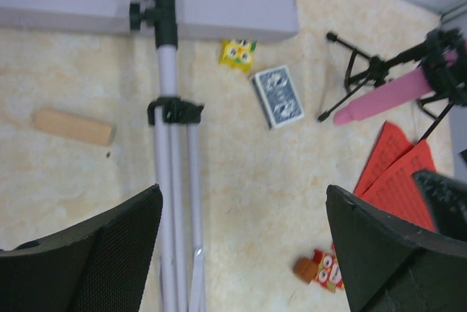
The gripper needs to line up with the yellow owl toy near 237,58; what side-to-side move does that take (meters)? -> 0.012m left to line up with the yellow owl toy near 237,58.
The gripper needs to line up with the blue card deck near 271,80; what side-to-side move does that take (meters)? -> 0.041m right to line up with the blue card deck near 271,80.
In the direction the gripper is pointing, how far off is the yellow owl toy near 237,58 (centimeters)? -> That'd be 29.8cm.
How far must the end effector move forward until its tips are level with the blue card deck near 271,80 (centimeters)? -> Approximately 29.1cm.
